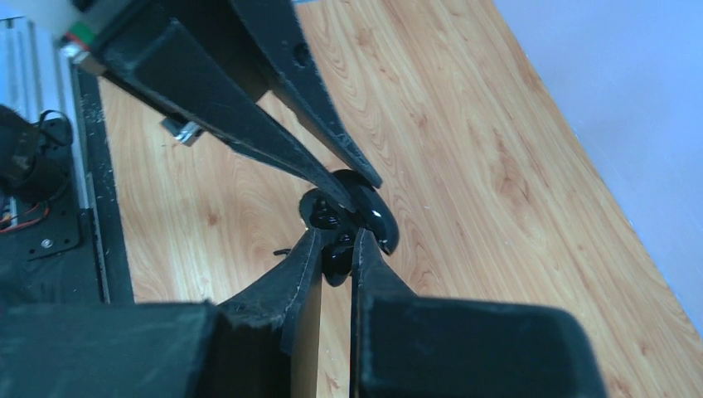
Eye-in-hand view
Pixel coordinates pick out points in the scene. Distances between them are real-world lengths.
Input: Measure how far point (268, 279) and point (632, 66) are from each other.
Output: 591 millimetres
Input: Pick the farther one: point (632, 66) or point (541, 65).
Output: point (541, 65)
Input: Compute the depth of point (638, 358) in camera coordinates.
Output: 476 millimetres
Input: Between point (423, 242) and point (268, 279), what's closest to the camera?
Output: point (268, 279)
